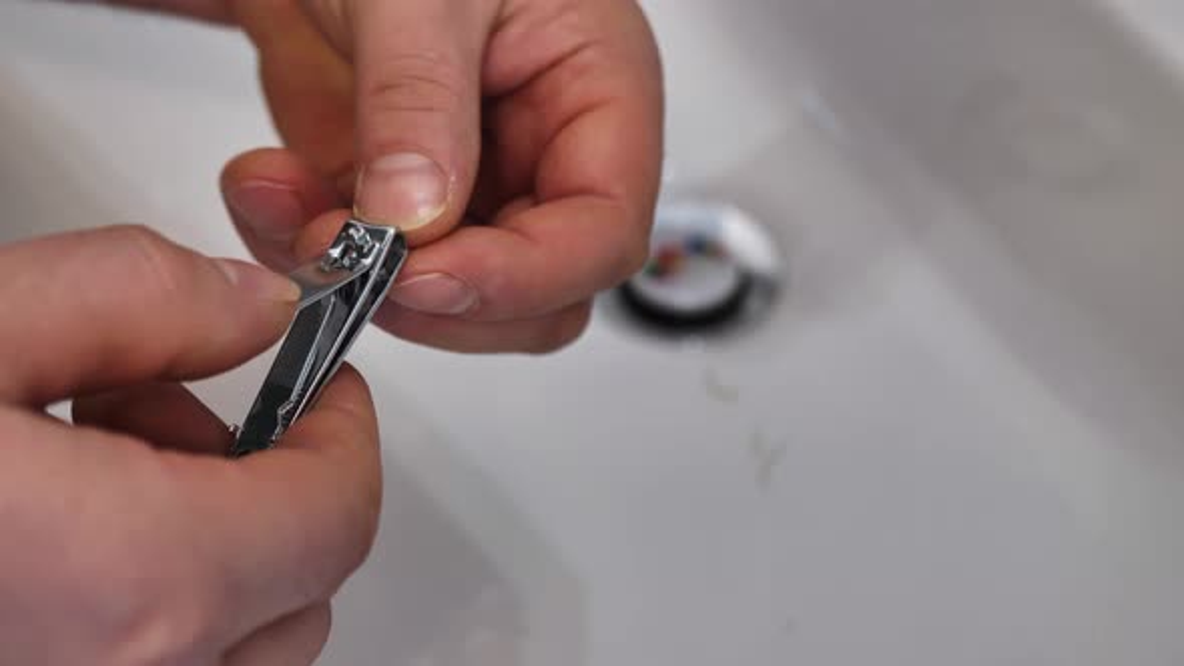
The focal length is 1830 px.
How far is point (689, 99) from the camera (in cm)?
58.5
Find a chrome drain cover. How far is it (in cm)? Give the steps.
Position in the image: (703, 273)
Opposite edges: (617, 309), (771, 241)
Size in the image = sqrt((771 - 617)^2 + (309 - 241)^2) = 168 px
Real size ≈ 5.2 cm
Depth = focal length * real size / size in the image = 1830 * 5.2 / 168 = 56.6 cm
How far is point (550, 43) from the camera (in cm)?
45.4
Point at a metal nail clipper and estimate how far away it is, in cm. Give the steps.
Position in the image: (324, 327)
Opposite edges: (239, 456), (384, 227)
Size in the image = sqrt((384 - 239)^2 + (456 - 227)^2) = 271 px
Real size ≈ 5.6 cm
Depth = focal length * real size / size in the image = 1830 * 5.6 / 271 = 37.8 cm
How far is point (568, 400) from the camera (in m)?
0.539
